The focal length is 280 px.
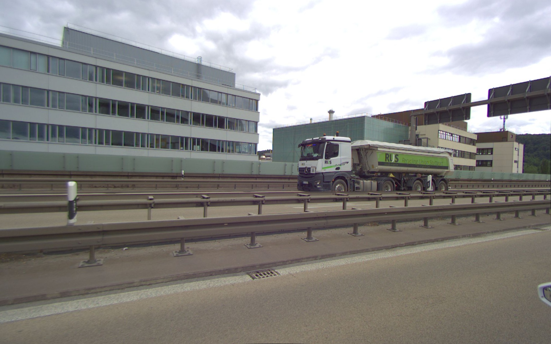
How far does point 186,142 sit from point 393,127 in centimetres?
5398

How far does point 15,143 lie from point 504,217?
41160 millimetres

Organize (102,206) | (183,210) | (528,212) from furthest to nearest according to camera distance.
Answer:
(528,212), (183,210), (102,206)

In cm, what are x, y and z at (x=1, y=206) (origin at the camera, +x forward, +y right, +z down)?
(465, -454, 51)

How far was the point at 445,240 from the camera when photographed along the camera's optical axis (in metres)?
6.60

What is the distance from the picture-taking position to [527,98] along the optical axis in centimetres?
2268

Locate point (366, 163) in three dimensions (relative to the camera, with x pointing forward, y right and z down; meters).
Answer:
(18.22, 5.71, -0.64)

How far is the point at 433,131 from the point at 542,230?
76.2 m

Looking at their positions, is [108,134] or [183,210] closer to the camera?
[183,210]

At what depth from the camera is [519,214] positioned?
10.5m

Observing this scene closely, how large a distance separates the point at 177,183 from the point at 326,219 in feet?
51.3

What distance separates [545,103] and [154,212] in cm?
2839

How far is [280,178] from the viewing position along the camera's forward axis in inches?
865

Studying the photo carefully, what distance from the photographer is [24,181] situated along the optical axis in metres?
14.8

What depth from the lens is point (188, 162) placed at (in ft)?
65.1

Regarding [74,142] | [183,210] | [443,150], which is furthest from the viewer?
[74,142]

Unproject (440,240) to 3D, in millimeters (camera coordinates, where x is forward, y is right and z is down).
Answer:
(6660, 3842, 1497)

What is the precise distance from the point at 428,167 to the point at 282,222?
17205mm

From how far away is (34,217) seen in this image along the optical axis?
7103 mm

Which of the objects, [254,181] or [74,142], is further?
[74,142]

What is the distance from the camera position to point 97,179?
16278 millimetres

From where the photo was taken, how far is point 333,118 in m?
73.1

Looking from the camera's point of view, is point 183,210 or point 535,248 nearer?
point 535,248
